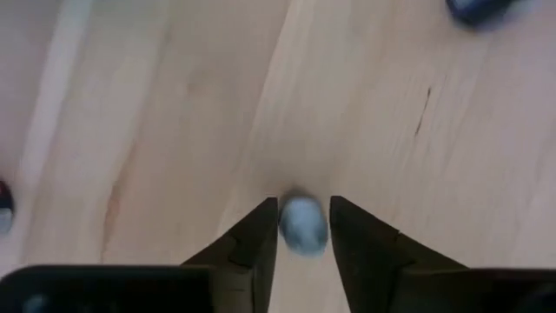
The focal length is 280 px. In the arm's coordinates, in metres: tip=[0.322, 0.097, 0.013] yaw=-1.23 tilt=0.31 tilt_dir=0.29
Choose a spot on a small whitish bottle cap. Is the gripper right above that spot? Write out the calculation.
Small whitish bottle cap: pixel (302, 223)
Going straight down, the gripper lands at: (305, 206)
Error right in the image: about -0.002 m
Error up in the image: about -0.006 m
Image right, in the arm's axes = (cos(yaw), sin(yaw)) = (cos(-1.23), sin(-1.23)) = (0.334, -0.942)
Image up, in the arm's axes = (-sin(yaw), cos(yaw)) = (0.942, 0.334)
Move = error right * image right + error up * image up = -0.002 * (0.334, -0.942) + (-0.006) * (0.942, 0.334) = (-0.006, 0.000) m
New position = tip + move = (0.322, 0.097) + (-0.006, 0.000) = (0.316, 0.097) m
Length of the move = sqrt((-0.006)^2 + 0.000^2) = 0.006 m
Lined up (within 0.02 m)? 0.006 < 0.02, so yes
